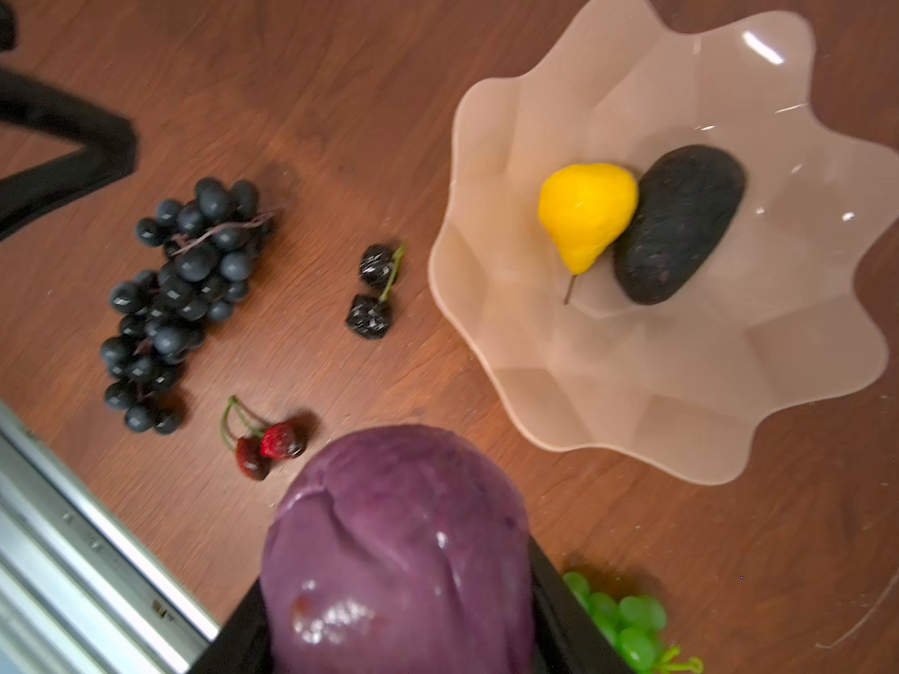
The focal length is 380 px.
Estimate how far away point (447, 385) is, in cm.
27.5
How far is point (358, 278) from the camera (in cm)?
28.2
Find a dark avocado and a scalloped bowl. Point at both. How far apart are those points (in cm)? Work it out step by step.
Dark avocado: pixel (693, 186), depth ≈ 21.1 cm
Scalloped bowl: pixel (659, 382), depth ≈ 24.2 cm
Offset across the image ≈ 10.7 cm
Depth offset = 24.2 - 21.1 = 3.1 cm
Distance = √(offset across the image² + depth offset²) = √(10.7² + 3.1²) = 11.1 cm
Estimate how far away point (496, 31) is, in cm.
28.3
